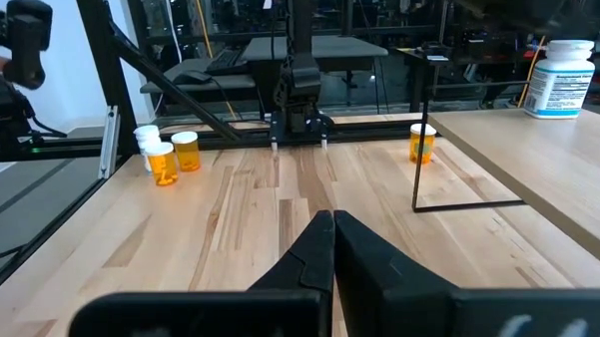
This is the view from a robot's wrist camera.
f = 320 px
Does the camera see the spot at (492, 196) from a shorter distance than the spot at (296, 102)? yes
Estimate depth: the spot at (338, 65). 100.0cm
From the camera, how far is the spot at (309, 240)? 8.0cm
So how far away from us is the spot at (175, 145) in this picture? 58.4cm
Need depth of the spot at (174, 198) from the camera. 51.5cm
